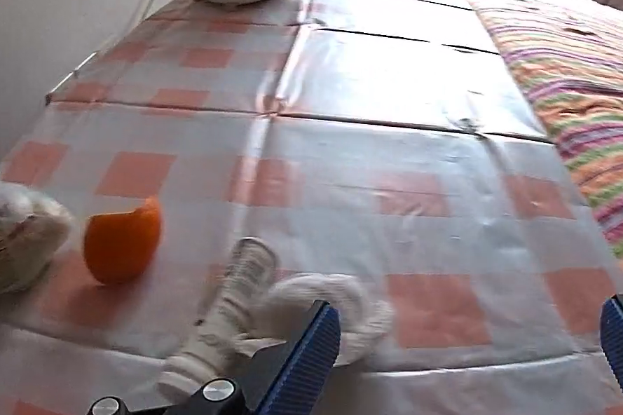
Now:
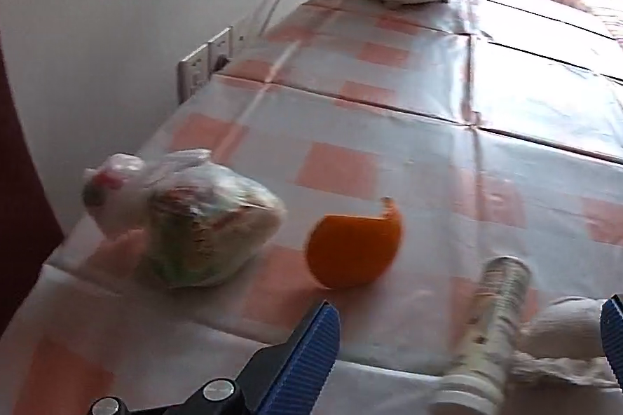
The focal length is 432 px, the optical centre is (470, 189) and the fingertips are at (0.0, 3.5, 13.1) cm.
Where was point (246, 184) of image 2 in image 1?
[35, 197]
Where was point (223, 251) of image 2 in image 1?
[20, 259]
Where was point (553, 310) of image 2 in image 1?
[267, 288]
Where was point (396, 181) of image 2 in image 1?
[184, 178]
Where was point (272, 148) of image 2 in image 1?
[84, 163]
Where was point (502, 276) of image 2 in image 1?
[238, 258]
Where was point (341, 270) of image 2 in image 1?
[108, 266]
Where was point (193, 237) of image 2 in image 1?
out of view
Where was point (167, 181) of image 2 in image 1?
out of view
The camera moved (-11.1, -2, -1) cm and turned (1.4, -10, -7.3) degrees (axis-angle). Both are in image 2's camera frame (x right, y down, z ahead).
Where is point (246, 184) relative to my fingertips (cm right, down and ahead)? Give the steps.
Same point in image 1: (35, 197)
Lens distortion: too large to triangulate
Estimated depth ≈ 21.9 cm
Right of the camera ≈ -12.6 cm
Down from the camera ≈ -0.3 cm
From the fingertips = (right, down, depth) − fingertips = (-12.6, -0.3, 21.9) − (0.0, 3.5, 13.1) = (-12.6, -3.8, 8.8) cm
If I closed now, would that point be between the fingertips? no
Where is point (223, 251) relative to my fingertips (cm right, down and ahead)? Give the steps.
Same point in image 1: (20, 259)
Lens distortion: too large to triangulate
Estimated depth ≈ 19.8 cm
Right of the camera ≈ -12.9 cm
Down from the camera ≈ 3.2 cm
From the fingertips = (right, down, depth) − fingertips = (-12.9, 3.2, 19.8) − (0.0, 3.5, 13.1) = (-12.9, -0.3, 6.7) cm
If I closed now, would that point be between the fingertips? no
